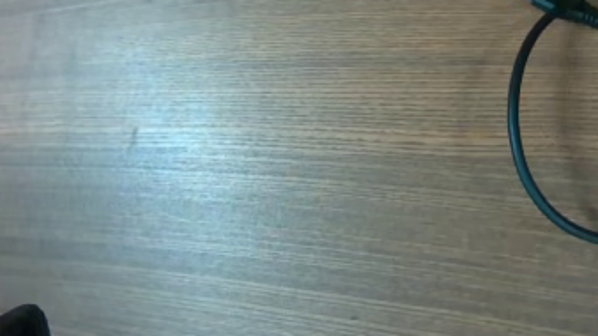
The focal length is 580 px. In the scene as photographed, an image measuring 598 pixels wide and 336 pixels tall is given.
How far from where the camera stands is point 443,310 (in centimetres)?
30.7

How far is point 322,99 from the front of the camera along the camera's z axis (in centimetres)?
34.6

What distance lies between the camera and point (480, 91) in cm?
31.1

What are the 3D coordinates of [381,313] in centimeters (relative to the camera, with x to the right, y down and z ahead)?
(4.6, 8.0, 32.0)

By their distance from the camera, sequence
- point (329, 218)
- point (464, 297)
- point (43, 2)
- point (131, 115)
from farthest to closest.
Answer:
point (43, 2) → point (131, 115) → point (329, 218) → point (464, 297)

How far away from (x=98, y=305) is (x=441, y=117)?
0.253 m

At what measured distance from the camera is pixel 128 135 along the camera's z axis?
0.398m

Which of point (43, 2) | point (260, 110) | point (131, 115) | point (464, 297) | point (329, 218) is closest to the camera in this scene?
point (464, 297)

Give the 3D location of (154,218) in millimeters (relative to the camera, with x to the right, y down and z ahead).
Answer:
(-93, 32, 382)

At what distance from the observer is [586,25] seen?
11.53 inches

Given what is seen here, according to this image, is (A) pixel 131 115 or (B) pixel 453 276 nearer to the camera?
(B) pixel 453 276

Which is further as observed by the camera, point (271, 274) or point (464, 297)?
point (271, 274)

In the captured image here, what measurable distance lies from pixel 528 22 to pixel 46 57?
0.340 m

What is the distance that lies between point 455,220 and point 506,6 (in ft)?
0.404

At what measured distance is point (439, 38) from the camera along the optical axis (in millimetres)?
323

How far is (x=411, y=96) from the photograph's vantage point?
0.326 m

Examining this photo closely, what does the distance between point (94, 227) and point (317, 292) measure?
6.51 inches

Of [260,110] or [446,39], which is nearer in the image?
[446,39]

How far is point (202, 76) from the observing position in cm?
38.0

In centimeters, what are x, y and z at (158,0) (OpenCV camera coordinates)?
(-9.8, -11.8, 40.1)

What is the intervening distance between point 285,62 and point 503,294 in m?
0.185

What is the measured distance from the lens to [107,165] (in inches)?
15.80

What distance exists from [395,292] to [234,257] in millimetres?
101
